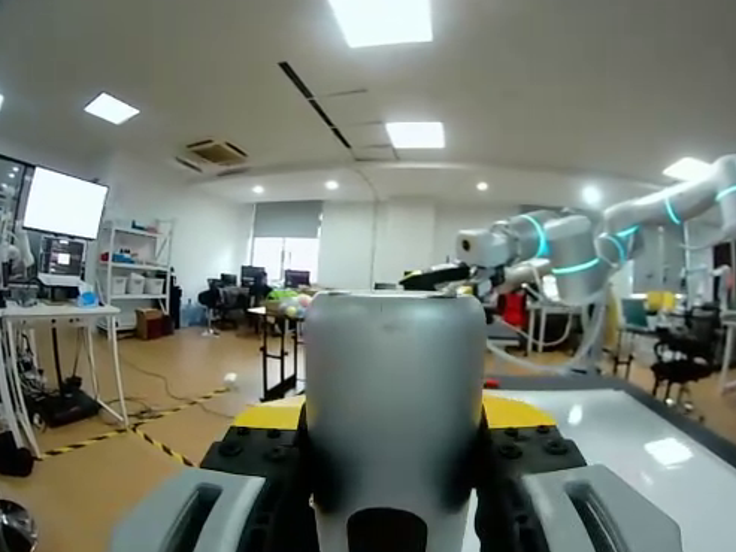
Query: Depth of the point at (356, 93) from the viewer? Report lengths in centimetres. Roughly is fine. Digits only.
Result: 246
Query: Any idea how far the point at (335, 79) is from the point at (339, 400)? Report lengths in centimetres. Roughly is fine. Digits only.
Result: 277
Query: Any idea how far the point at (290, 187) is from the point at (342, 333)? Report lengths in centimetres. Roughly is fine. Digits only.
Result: 521
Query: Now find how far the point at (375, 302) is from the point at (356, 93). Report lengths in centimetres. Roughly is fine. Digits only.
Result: 289
